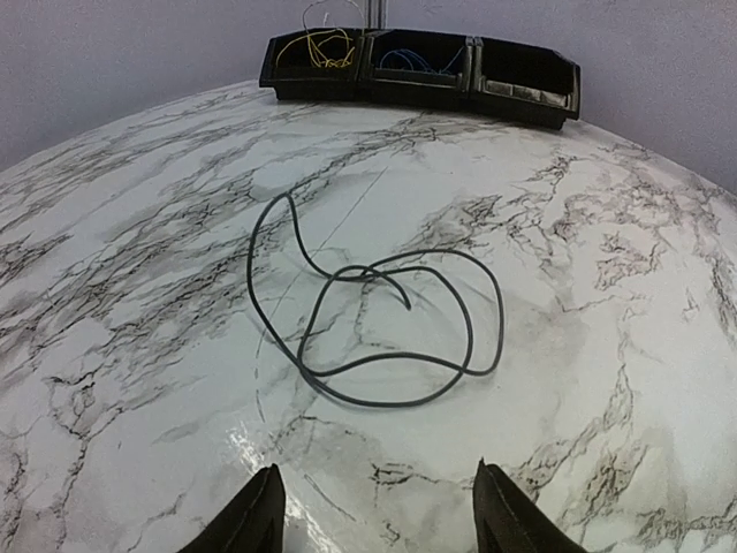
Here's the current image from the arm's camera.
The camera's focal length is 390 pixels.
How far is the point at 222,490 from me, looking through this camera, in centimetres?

10.9 centimetres

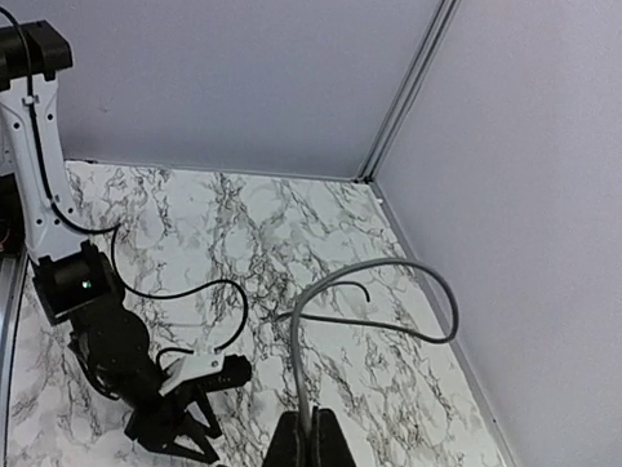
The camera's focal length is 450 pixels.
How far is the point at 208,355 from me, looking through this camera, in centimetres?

42.7 centimetres

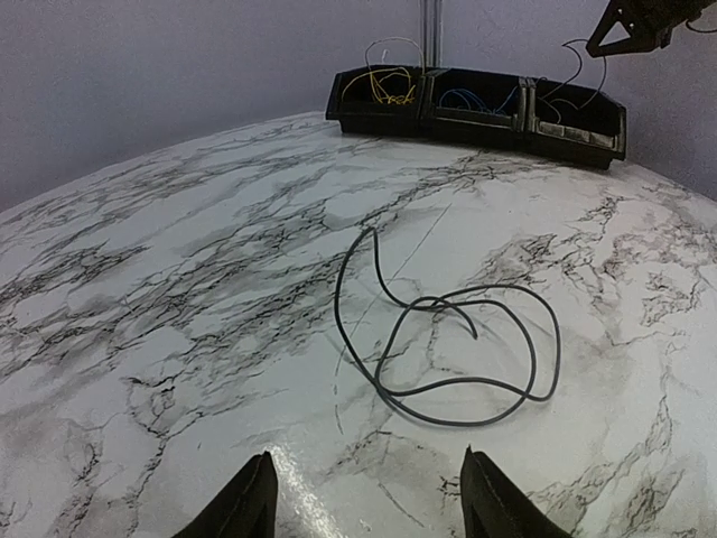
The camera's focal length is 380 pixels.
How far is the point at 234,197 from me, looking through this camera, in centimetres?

32.1 centimetres

